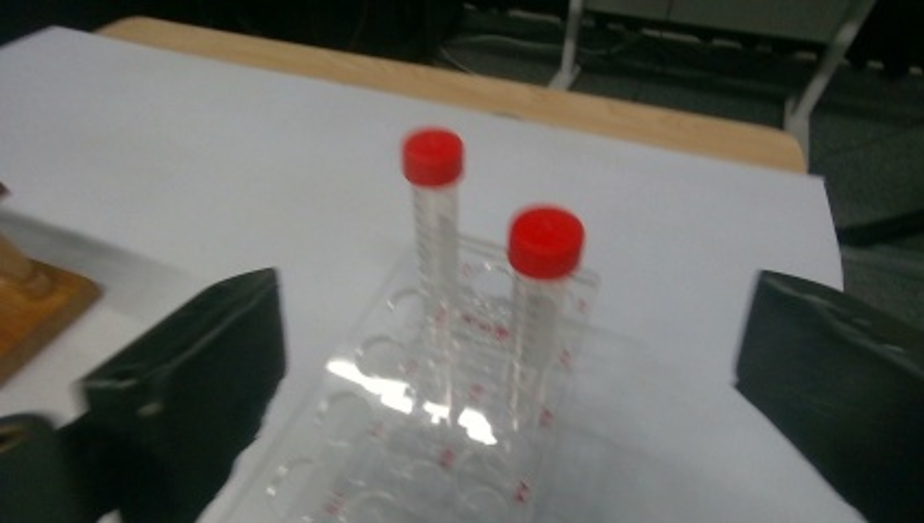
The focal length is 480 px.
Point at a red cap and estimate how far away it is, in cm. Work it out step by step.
Location: (434, 144)
Opposite edges: (404, 157), (460, 157)
Size in pixels = 460 - 404 = 56 px
True size ~ 1.8 cm
Distance = focal length * true size / size in pixels = 480 * 1.8 / 56 = 15.4 cm
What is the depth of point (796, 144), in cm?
40.0
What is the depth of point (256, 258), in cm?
29.7
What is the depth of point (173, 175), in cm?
35.6
